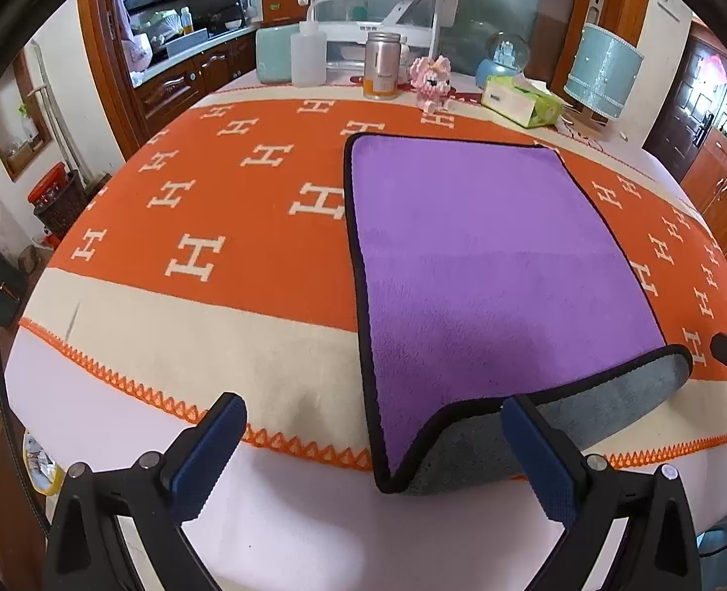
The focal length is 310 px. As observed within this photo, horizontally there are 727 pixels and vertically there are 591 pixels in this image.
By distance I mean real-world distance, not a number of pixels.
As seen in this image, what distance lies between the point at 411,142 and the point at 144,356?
32.8cm

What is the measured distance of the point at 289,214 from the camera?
247 mm

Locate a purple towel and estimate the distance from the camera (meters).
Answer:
[491, 257], 0.221 meters

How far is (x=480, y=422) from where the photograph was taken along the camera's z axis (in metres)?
0.135

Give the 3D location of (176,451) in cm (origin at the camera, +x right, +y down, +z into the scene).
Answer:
(-5.5, 4.4, 6.8)

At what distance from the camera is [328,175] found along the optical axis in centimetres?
27.8

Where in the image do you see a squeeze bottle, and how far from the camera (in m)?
(308,54), 0.389 m

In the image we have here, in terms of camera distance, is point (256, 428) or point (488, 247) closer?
point (256, 428)

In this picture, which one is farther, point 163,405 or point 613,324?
point 613,324

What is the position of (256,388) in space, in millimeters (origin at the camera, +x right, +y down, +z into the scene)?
(-63, 54, 167)

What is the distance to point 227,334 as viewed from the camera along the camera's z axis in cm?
18.5

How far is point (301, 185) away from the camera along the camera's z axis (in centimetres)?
26.9

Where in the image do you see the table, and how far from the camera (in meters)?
(298, 534), 0.122 meters

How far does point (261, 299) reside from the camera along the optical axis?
20.0cm

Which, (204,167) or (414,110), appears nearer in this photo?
(204,167)

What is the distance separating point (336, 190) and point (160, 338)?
0.630 ft

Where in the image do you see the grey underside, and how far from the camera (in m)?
(570, 425), 0.134 m

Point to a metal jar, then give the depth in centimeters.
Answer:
(382,64), 35.3 centimeters

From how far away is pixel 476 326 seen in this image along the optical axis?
0.617 ft

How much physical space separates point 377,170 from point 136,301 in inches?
9.63

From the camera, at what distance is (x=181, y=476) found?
0.060 m

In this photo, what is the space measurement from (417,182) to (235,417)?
9.63 inches

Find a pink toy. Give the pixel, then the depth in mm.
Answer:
(432, 83), 346 mm
